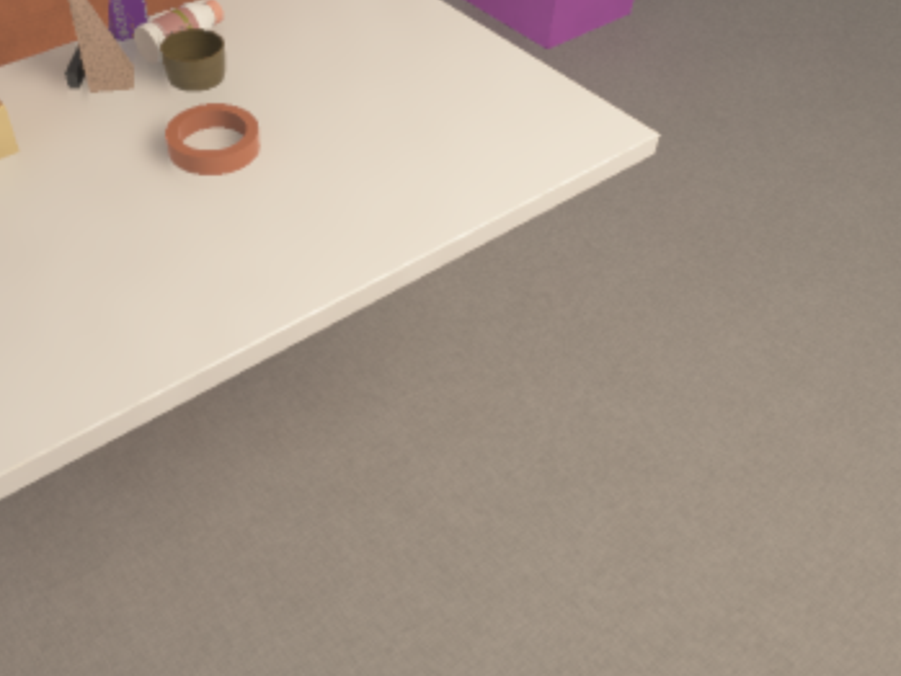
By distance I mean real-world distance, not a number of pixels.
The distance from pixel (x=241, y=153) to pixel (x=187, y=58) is 0.230 metres.
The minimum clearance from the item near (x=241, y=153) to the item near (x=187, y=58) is 0.062 metres.
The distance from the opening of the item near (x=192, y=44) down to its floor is 0.035 metres.
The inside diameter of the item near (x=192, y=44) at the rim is 0.071 metres.
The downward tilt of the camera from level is 47 deg.
